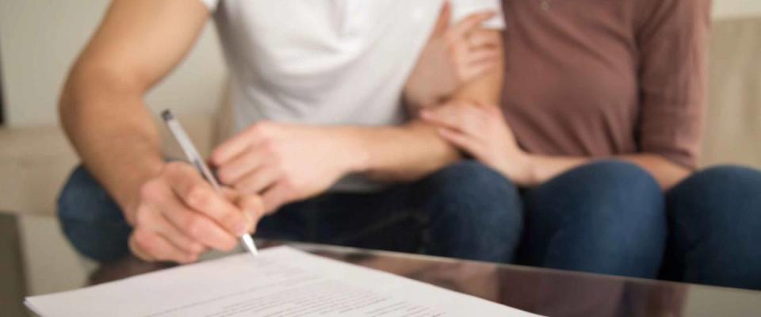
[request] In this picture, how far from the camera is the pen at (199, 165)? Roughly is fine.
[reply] 64 cm
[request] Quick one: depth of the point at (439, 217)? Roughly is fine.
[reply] 68 cm
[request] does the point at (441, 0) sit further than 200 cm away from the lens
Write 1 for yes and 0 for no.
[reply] 0
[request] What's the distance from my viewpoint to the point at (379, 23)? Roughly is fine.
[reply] 92 cm
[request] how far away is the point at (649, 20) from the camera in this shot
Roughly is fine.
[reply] 94 cm
